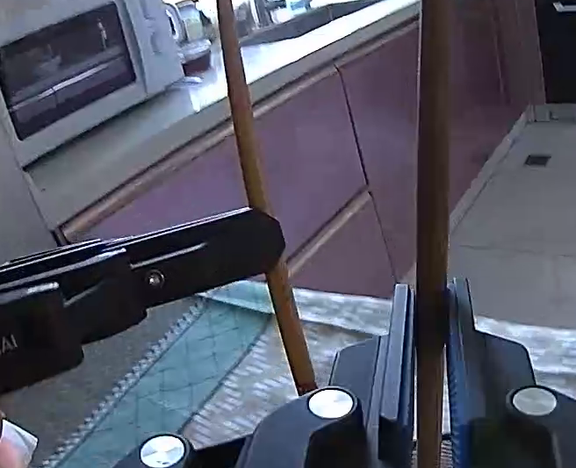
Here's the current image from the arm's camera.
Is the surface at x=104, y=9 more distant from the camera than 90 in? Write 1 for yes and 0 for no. 0
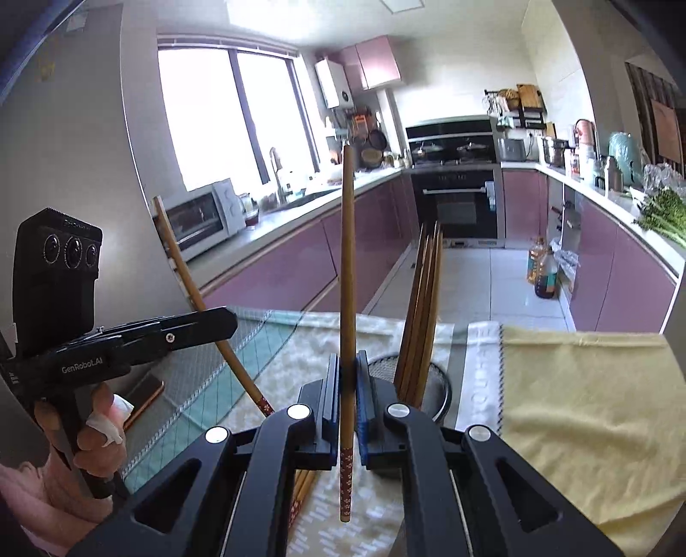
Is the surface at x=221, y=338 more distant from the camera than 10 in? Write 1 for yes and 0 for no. 0
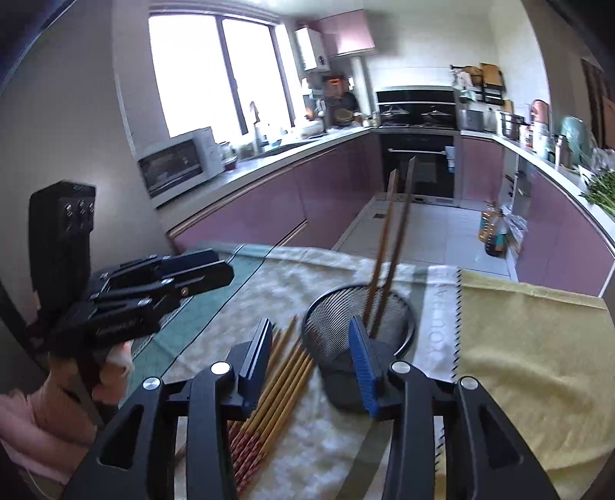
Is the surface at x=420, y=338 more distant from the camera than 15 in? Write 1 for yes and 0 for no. 0
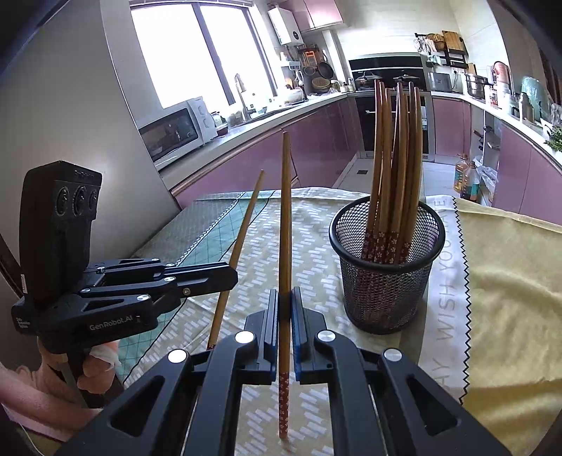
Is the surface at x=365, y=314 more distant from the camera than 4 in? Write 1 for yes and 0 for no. 1
